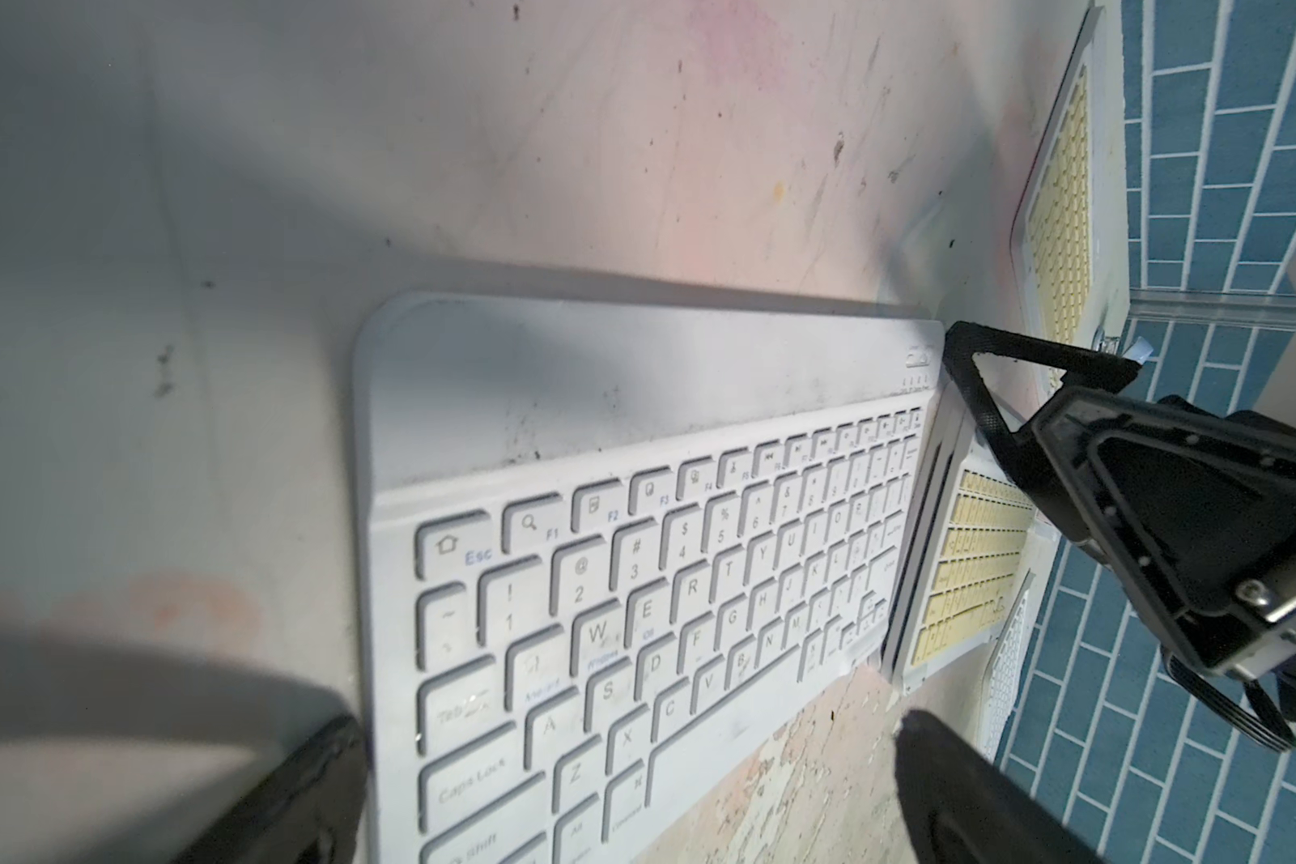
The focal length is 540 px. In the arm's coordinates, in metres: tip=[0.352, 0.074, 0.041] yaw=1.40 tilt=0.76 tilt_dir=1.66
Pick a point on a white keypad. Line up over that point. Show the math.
White keypad: at (628, 566)
Spot straight below the gripper: (537, 633)
Gap right in the image: about 0.027 m
Gap up in the image: about 0.004 m
Image right, in the arm's axes = (cos(yaw), sin(yaw)) = (cos(1.40), sin(1.40)) = (0.170, 0.985)
Image up, in the arm's axes = (-sin(yaw), cos(yaw)) = (-0.985, 0.170)
Move = gap right * image right + gap up * image up = 0.027 * (0.170, 0.985) + 0.004 * (-0.985, 0.170) = (0.001, 0.027) m
New position = tip + move = (0.352, 0.074) + (0.001, 0.027) = (0.353, 0.101) m
Length of the move = sqrt(0.001^2 + 0.027^2) = 0.027 m
Already lined up (within 0.02 m)? 0.027 >= 0.02, so no
